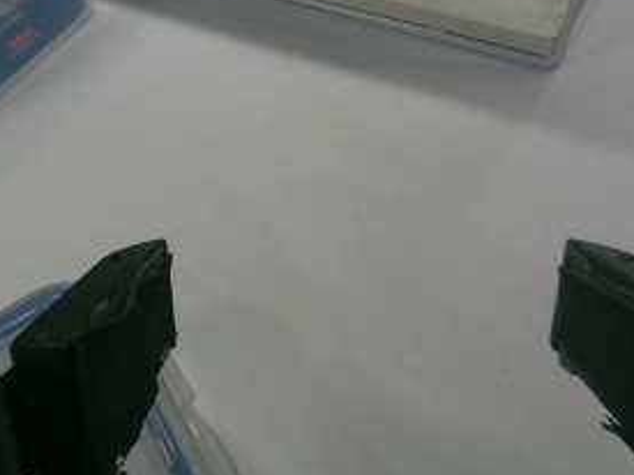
Prompt: Can you estimate how far pixel (289, 8) is from pixel (317, 381) in inches?
Response: 8.2 in

Prompt: Can you estimate how far pixel (554, 134) is from pixel (524, 393) in inches?
Response: 4.4 in

Prompt: Can you estimate how far pixel (104, 333) is from pixel (204, 420) in inches?
Response: 4.2 in

